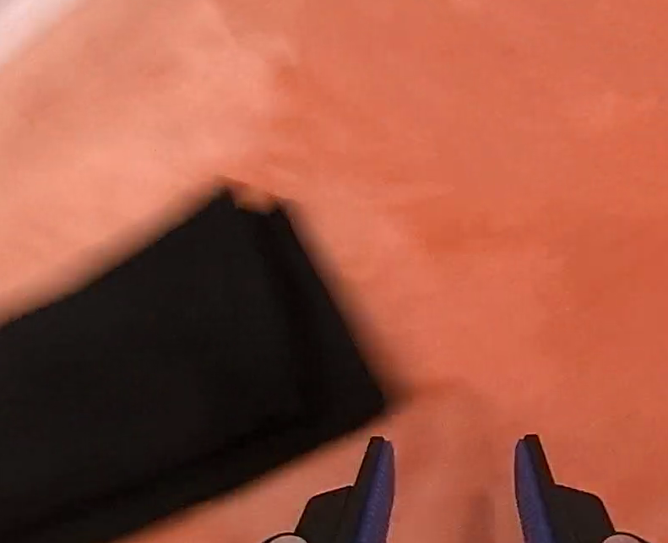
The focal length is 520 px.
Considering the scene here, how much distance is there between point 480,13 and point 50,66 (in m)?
0.52

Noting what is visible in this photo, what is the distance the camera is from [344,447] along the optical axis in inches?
7.18

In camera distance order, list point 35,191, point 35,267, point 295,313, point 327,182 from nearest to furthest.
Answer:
point 295,313 < point 327,182 < point 35,267 < point 35,191

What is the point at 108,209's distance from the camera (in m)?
0.32

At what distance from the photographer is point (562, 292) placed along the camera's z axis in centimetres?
18.8

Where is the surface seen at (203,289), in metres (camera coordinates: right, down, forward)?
(-0.061, 0.007, 0.239)

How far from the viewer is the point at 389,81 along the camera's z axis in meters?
0.30

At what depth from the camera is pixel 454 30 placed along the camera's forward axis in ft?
1.03

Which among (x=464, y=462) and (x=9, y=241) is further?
(x=9, y=241)

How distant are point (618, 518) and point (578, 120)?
0.19 meters

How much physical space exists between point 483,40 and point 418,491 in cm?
26.7

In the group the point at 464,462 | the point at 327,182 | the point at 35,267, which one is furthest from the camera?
the point at 35,267

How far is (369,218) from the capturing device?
9.42 inches

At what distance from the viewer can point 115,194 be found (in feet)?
1.05

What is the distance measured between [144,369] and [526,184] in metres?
0.19

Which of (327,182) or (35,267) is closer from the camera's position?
(327,182)

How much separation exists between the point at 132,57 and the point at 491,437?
46.6cm

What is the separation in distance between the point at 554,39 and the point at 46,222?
0.36m

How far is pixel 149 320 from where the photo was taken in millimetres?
236

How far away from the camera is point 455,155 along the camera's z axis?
24.6cm

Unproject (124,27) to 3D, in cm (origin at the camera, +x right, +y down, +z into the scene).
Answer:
(-25.4, -27.8, 52.3)

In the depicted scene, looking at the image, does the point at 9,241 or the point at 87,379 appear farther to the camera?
the point at 9,241

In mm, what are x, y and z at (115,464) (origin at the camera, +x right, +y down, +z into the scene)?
(-101, 81, 207)
